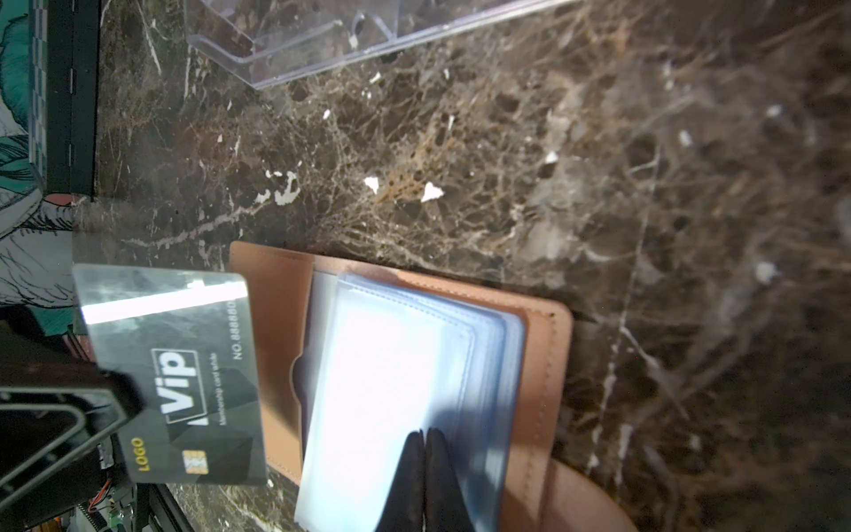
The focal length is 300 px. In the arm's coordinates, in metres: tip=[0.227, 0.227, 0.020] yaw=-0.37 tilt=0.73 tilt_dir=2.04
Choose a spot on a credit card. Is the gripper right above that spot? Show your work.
Credit card: pixel (180, 369)
Spot straight below the gripper: (441, 429)
Error right in the image: about -0.078 m
Error up in the image: about 0.018 m
Image right, in the arm's axes = (cos(yaw), sin(yaw)) = (cos(-0.37), sin(-0.37)) = (0.932, -0.362)
Image up, in the arm's axes = (-sin(yaw), cos(yaw)) = (0.362, 0.932)
Move = error right * image right + error up * image up = -0.078 * (0.932, -0.362) + 0.018 * (0.362, 0.932) = (-0.066, 0.045) m
New position = tip + move = (0.227, 0.227) + (-0.066, 0.045) = (0.161, 0.272) m
Length of the move = sqrt((-0.066)^2 + 0.045^2) = 0.080 m
Lined up (within 0.02 m)? 0.080 >= 0.02, so no
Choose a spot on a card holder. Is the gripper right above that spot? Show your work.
Card holder: pixel (544, 369)
Spot straight below the gripper: (441, 429)
Error right in the image: about 0.035 m
Error up in the image: about 0.026 m
Image right, in the arm's axes = (cos(yaw), sin(yaw)) = (cos(-0.37), sin(-0.37)) = (0.932, -0.362)
Image up, in the arm's axes = (-sin(yaw), cos(yaw)) = (0.362, 0.932)
Move = error right * image right + error up * image up = 0.035 * (0.932, -0.362) + 0.026 * (0.362, 0.932) = (0.042, 0.012) m
New position = tip + move = (0.227, 0.227) + (0.042, 0.012) = (0.269, 0.239) m
Length of the move = sqrt(0.042^2 + 0.012^2) = 0.044 m
Lined up (within 0.02 m)? 0.044 >= 0.02, so no
